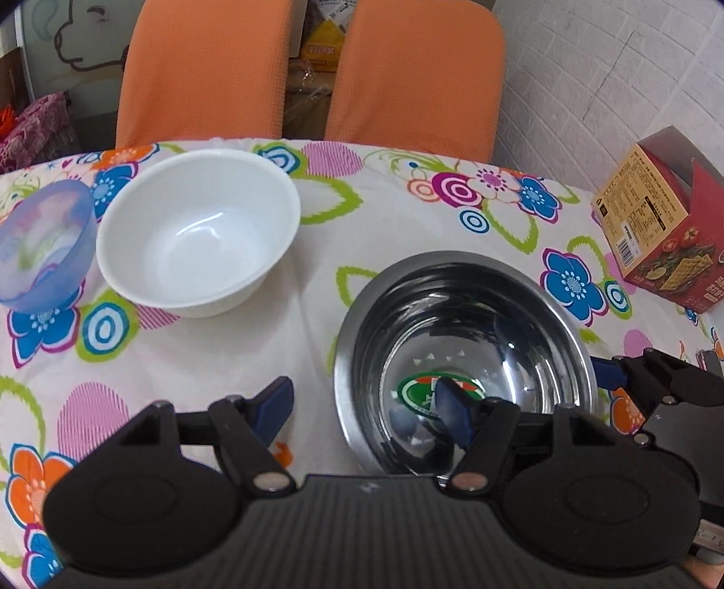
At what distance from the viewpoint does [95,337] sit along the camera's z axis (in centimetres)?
15.2

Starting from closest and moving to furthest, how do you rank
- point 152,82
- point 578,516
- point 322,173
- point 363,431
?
1. point 578,516
2. point 363,431
3. point 322,173
4. point 152,82

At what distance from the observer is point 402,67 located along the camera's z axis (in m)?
0.576

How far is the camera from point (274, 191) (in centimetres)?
18.4

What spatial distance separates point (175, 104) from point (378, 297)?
69.4 cm

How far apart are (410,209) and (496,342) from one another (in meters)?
0.130

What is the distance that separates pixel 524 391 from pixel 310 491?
0.522ft

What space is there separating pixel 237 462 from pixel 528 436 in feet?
0.265

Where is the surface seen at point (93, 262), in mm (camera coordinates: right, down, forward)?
(-197, -27, 175)

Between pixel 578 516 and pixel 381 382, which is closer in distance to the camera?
pixel 578 516

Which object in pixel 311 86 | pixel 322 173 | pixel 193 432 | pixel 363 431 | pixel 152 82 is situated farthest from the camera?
pixel 311 86

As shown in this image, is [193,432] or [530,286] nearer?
[193,432]

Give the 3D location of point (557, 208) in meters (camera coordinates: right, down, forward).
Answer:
(0.206, -0.104, 0.328)

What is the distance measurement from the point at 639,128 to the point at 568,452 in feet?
2.228

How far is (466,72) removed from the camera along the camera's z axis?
59.7 centimetres

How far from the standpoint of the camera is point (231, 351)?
17.3 centimetres

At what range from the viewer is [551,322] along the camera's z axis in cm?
17.8

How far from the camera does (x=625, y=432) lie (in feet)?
0.654

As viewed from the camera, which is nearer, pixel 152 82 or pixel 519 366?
pixel 519 366

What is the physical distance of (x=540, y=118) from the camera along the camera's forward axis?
69.1 centimetres

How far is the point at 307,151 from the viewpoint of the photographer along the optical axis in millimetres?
277

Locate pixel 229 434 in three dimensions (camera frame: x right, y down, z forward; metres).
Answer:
(-0.037, 0.034, 0.076)

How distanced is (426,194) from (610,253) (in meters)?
0.231
